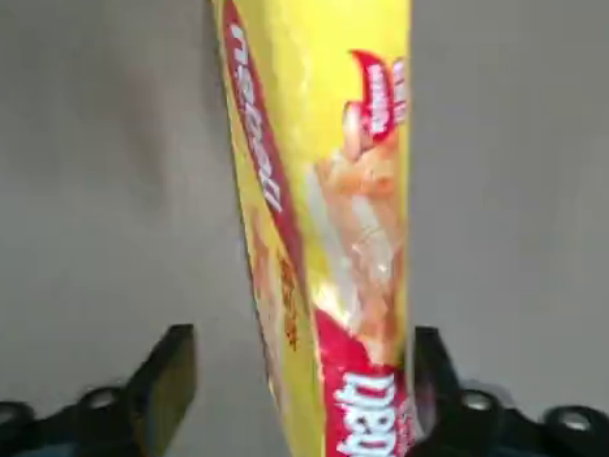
Fingertips to the yellow wafer packet located at (325, 214), what's the distance? Give it in centimeters. Round it.
Answer: The distance separating the yellow wafer packet located at (325, 214) from the fingertips is 6 centimetres.
